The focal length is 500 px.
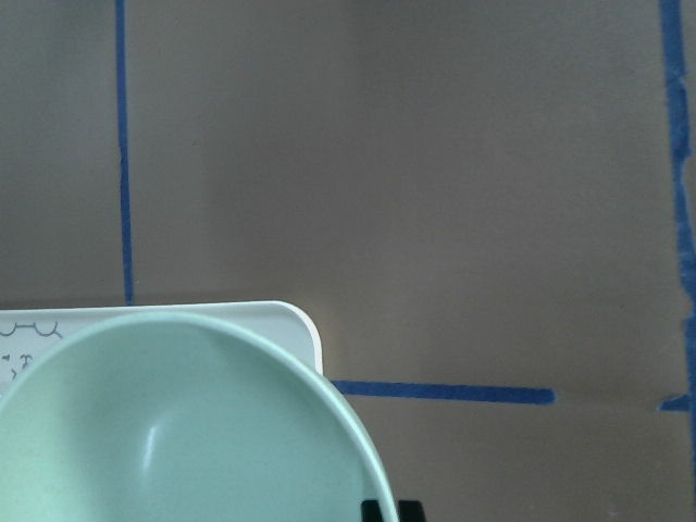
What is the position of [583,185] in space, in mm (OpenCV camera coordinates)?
(137, -43, 294)

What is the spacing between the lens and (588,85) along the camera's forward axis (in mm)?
294

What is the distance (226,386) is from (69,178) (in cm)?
35.6

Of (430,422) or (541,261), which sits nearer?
(541,261)

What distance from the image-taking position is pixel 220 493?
0.181 m

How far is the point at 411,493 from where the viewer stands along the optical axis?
1.076ft

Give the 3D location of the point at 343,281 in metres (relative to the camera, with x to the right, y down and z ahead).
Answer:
(-0.004, 0.015, 0.350)

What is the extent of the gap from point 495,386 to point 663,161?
161 mm

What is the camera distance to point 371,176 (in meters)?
0.343

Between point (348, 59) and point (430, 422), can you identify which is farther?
point (348, 59)

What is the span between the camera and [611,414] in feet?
0.937

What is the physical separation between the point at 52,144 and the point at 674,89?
19.21 inches

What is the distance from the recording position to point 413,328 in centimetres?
33.0

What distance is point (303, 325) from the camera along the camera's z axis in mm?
354

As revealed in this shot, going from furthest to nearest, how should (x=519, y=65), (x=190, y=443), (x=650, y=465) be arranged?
(x=519, y=65) > (x=650, y=465) > (x=190, y=443)

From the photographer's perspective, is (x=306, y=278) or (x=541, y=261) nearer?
(x=541, y=261)

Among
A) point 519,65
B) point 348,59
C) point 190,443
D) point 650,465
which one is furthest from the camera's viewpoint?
point 348,59

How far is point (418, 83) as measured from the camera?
0.333 m

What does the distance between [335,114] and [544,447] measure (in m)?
0.254

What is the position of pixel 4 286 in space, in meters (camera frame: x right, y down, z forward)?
(-0.330, 0.026, 0.480)

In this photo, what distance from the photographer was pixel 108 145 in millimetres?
435

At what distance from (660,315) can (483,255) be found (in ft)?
0.333

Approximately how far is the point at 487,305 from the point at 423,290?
4.1 cm
